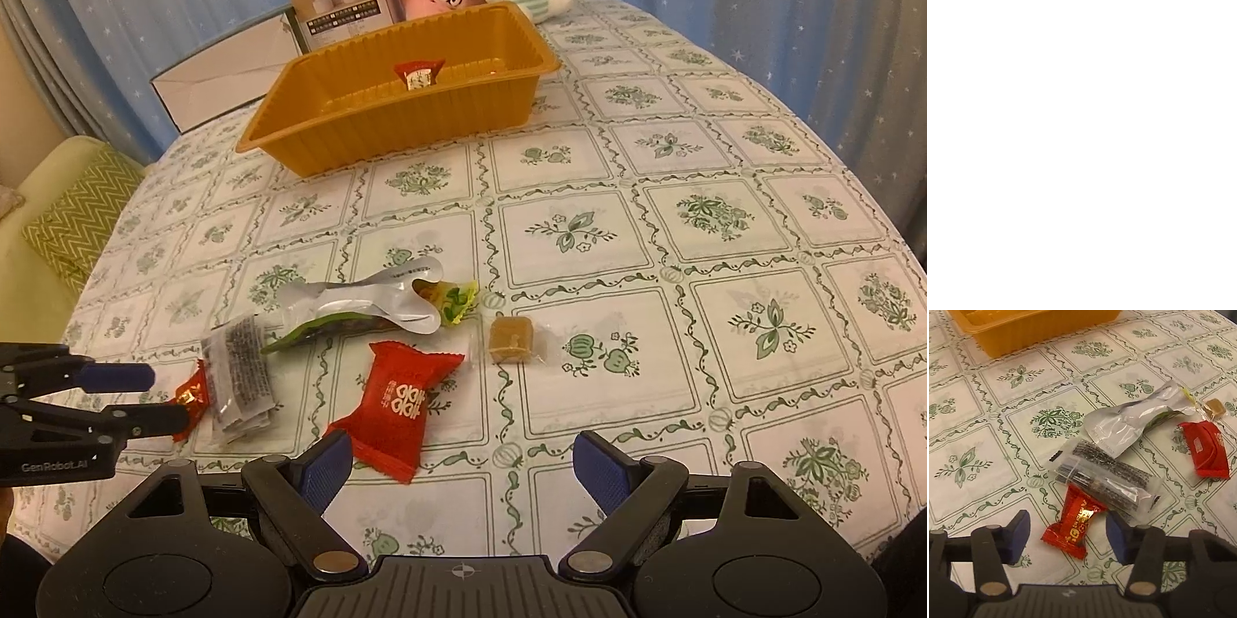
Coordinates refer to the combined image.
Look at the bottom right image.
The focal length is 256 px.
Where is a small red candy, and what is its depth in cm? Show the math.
Position in the image: (1074, 528)
Edge pixels: (1061, 550), (1089, 496)
Apparent size = √((1089 − 1061)² + (550 − 496)²) = 61 px
Actual size ≈ 4.4 cm
Distance from the camera = focal length × actual size / apparent size = 256 × 4.4 / 61 = 18.5 cm
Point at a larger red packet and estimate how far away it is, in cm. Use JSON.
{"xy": [1208, 449], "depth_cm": 20.7}
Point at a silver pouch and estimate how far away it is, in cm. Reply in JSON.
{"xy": [1119, 426], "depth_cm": 22.1}
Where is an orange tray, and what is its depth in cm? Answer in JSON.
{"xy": [1040, 329], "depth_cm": 29.4}
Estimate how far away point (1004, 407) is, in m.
0.26
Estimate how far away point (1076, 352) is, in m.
0.31
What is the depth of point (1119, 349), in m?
0.32
